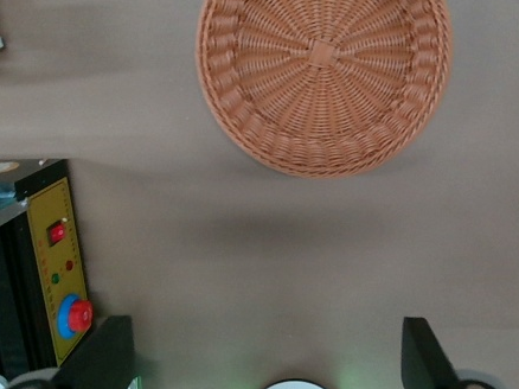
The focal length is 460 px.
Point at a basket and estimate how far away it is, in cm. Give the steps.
Pixel: (324, 34)
Endpoints: (197, 45), (450, 45)
Apparent span = 450 - 197 = 253 px
Real span ~ 28.9 cm
Depth = focal length * real span / apparent span = 460 * 28.9 / 253 = 52.5 cm
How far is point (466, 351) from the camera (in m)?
0.702
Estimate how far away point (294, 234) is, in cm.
65.3
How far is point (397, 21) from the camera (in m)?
0.555
